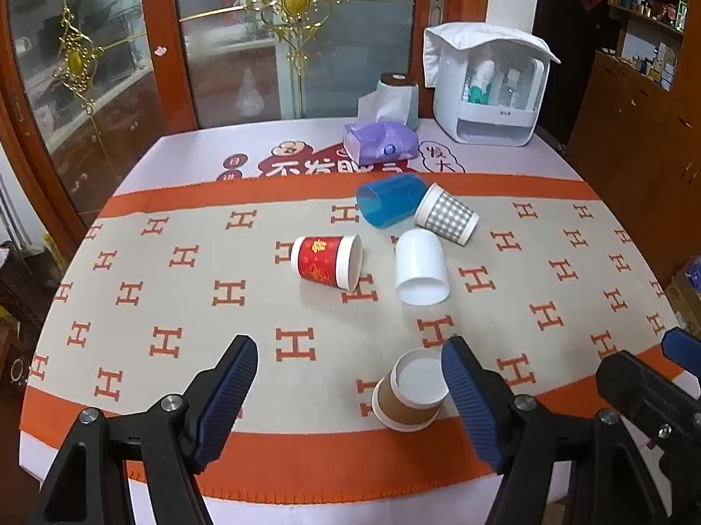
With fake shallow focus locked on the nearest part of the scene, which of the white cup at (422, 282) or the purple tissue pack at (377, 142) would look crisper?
the white cup
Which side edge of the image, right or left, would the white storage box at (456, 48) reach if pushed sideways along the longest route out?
left
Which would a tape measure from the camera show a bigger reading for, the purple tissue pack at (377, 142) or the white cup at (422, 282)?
the purple tissue pack
